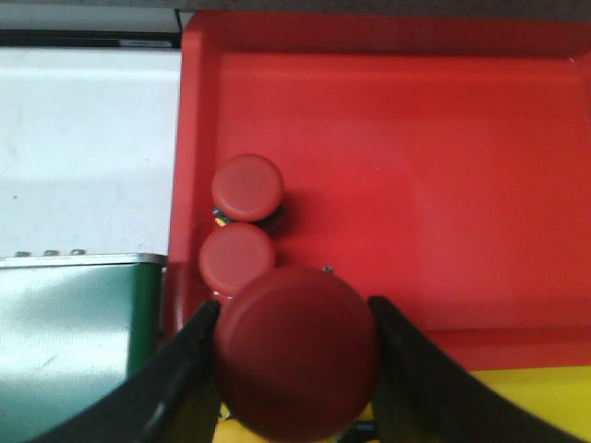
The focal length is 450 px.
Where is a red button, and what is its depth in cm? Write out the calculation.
Position in the image: (296, 334)
Edges: (215, 354), (377, 354)
Span in the image = 377 − 215 = 162 px
Actual span ≈ 3.4 cm
Distance from the camera = focal length × actual span / span in the image = 450 × 3.4 / 162 = 9.4 cm
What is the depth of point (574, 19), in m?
0.318
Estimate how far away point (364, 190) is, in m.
0.327
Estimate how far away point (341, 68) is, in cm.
35.6
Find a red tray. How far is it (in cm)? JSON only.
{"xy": [428, 140], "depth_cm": 34.2}
